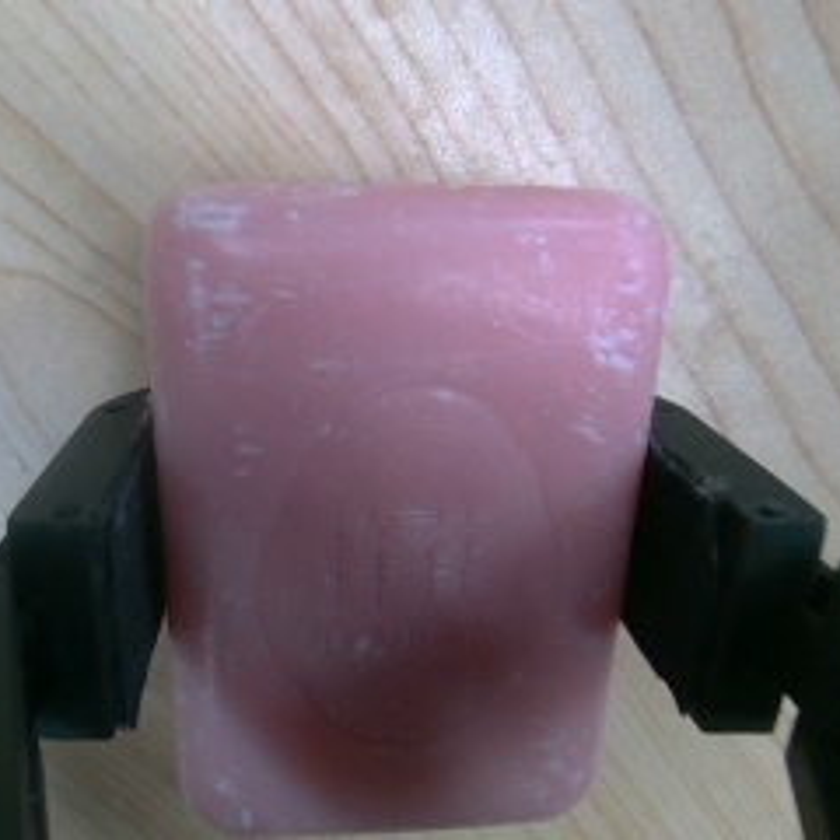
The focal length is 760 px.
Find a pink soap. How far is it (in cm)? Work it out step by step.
Location: (404, 509)
Endpoints: (162, 511), (631, 511)
Span in pixels = 631 - 162 = 469 px
Real span ≈ 4.5 cm
Distance from the camera = focal length × real span / span in pixels = 760 × 4.5 / 469 = 7.3 cm
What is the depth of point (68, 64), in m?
0.086
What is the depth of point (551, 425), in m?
0.068
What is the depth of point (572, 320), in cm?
6.5
